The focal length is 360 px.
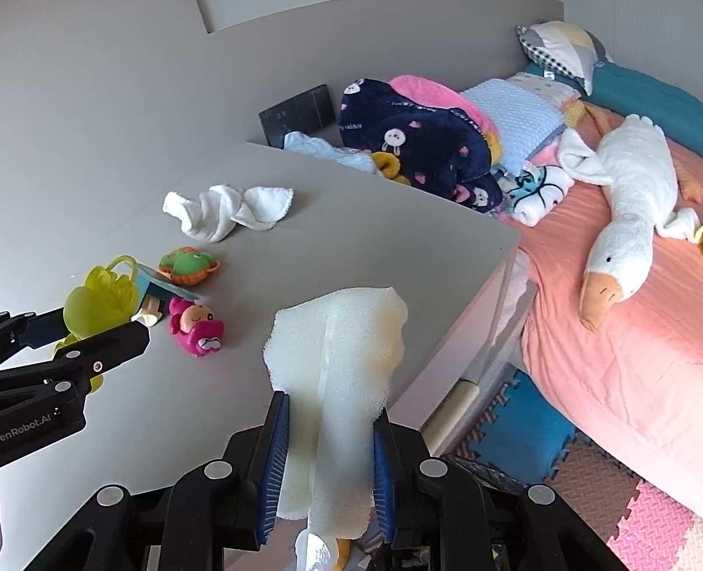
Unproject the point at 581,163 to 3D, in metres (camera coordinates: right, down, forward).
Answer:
(0.600, -0.327, 0.756)

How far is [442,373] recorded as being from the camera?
0.323 metres

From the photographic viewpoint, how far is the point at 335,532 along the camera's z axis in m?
0.093

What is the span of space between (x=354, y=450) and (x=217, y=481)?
0.157 feet

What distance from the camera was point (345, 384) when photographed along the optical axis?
0.112m

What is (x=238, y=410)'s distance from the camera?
24.6 cm

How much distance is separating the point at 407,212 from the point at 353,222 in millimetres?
58

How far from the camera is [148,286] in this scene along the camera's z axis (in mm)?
290

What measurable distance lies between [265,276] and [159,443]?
0.596 feet

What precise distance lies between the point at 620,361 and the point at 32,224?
1.072m

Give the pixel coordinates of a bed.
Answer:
(648, 340)

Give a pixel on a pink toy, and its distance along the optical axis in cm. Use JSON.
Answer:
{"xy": [195, 324], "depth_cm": 26.2}

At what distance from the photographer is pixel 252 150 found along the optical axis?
1.817 feet

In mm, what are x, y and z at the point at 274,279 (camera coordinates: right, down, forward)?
(-72, -6, 334)

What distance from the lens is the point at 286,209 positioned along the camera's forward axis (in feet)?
1.255

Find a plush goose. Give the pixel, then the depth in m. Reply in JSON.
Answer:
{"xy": [626, 205], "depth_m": 0.623}

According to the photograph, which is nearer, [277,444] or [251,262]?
[277,444]

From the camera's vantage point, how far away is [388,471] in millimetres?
75

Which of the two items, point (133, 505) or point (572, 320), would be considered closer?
point (133, 505)

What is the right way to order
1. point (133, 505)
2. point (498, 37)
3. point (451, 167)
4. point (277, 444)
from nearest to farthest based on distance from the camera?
point (133, 505)
point (277, 444)
point (451, 167)
point (498, 37)
